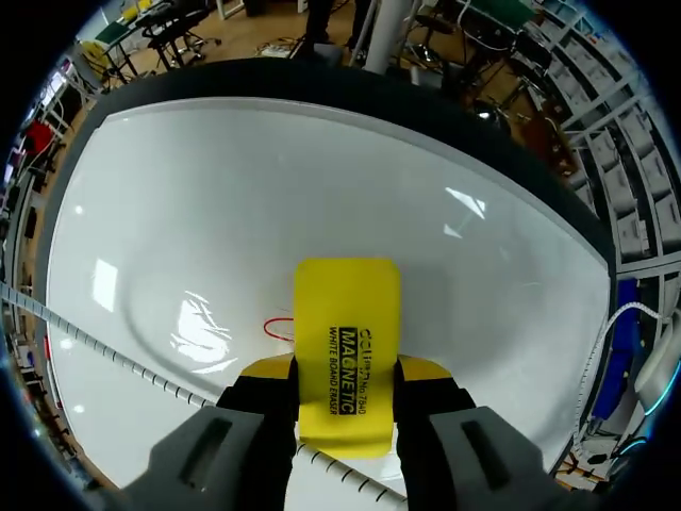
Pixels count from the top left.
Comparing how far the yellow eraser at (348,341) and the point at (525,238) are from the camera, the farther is the point at (525,238).
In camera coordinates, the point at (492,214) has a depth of 15.1 centimeters.
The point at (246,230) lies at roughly 12.8 centimeters from the camera.
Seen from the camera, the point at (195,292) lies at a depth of 11.9 centimeters.
